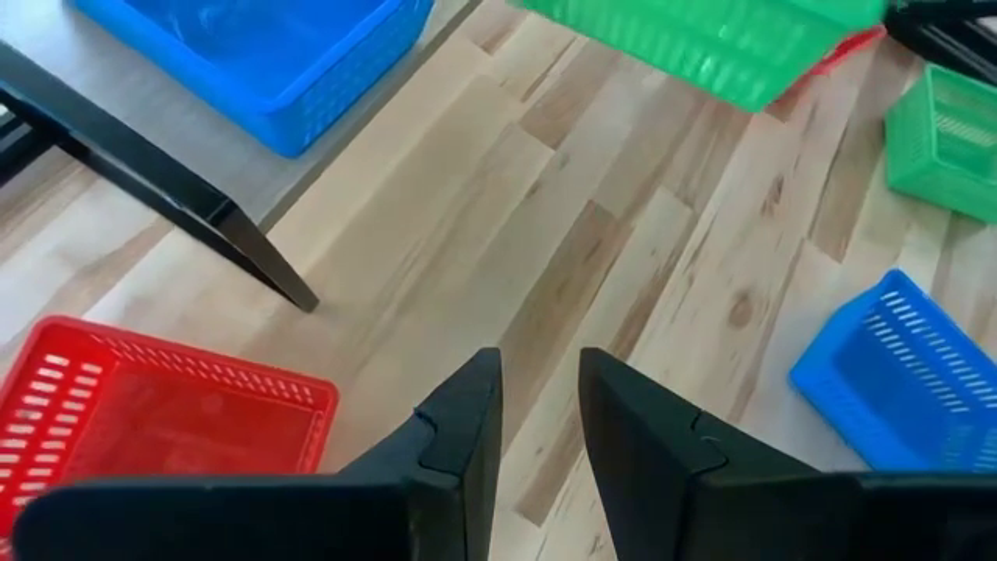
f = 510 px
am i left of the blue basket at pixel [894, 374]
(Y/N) Y
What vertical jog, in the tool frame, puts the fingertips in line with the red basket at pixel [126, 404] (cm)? down by 11.3 cm
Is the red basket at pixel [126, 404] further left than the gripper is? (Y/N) Y
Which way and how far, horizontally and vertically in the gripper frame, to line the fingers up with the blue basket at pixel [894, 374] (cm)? right by 31.5 cm, then down by 15.6 cm
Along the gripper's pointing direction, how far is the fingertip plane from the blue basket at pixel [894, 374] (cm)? 26.9 cm
